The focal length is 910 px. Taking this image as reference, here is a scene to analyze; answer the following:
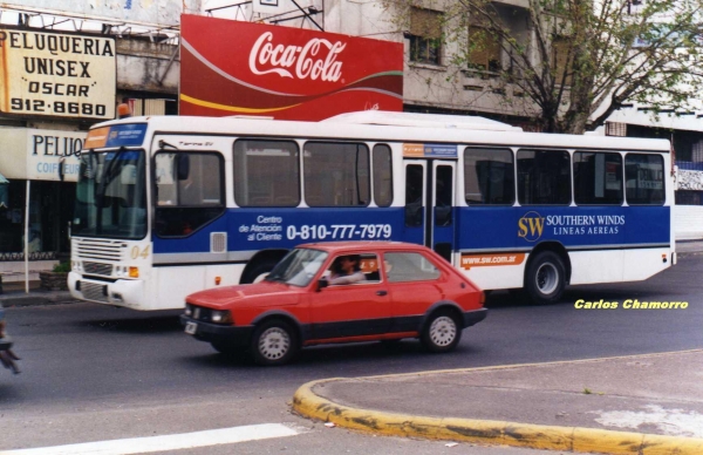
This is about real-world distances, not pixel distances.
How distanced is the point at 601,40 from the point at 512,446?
18667 millimetres

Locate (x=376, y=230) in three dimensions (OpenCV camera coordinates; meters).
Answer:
(0.42, 0.05, 15.35)

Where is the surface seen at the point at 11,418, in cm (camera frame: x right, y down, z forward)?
(-298, 167, 801)

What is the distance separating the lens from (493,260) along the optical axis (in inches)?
661

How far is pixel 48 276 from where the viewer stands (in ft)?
61.8

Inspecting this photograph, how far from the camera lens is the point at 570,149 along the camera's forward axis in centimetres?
1777

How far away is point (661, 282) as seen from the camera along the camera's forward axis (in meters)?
22.6

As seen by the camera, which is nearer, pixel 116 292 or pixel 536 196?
pixel 116 292

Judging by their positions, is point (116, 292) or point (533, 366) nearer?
point (533, 366)

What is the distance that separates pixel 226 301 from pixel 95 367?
1.74 meters

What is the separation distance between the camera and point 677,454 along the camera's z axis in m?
6.51

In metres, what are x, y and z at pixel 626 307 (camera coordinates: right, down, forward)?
(5.22, 1.52, 17.36)

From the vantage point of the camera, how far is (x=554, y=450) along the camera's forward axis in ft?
22.7

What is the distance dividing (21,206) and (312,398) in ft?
48.6

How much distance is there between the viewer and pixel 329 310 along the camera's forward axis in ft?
35.5

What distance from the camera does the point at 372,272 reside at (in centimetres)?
1123

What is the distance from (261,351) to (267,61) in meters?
12.7

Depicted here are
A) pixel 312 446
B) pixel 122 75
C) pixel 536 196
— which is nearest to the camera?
pixel 312 446

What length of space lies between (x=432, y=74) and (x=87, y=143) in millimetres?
14222

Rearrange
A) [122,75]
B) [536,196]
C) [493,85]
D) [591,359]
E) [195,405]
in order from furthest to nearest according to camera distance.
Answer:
[493,85] → [122,75] → [536,196] → [591,359] → [195,405]

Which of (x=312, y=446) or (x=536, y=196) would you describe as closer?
(x=312, y=446)

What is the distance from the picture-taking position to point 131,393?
362 inches

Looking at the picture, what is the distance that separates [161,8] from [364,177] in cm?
920
